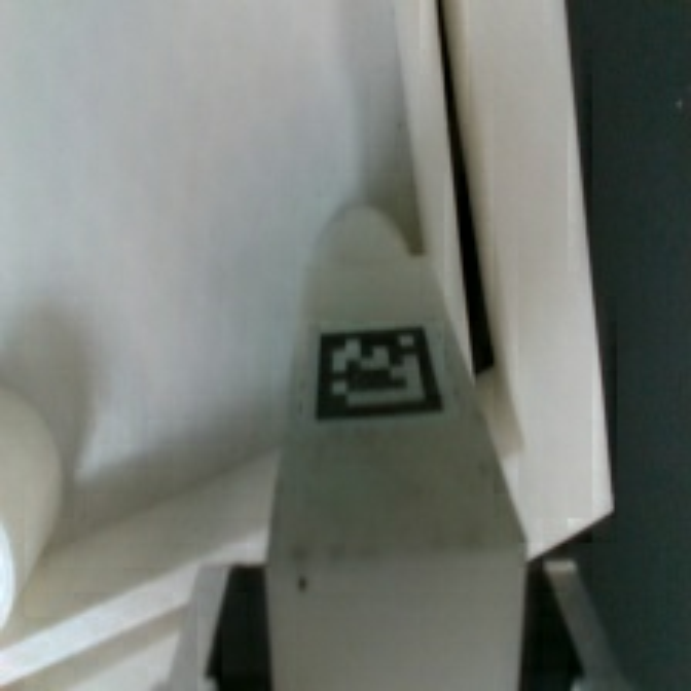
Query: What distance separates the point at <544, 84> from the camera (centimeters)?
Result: 10.5 cm
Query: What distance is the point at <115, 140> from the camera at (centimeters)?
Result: 13.4 cm
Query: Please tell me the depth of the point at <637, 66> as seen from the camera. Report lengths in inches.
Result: 5.2 in
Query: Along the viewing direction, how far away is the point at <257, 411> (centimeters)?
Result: 15.1 cm
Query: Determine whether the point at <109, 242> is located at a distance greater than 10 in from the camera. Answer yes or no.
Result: No
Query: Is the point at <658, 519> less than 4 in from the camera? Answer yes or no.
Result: No
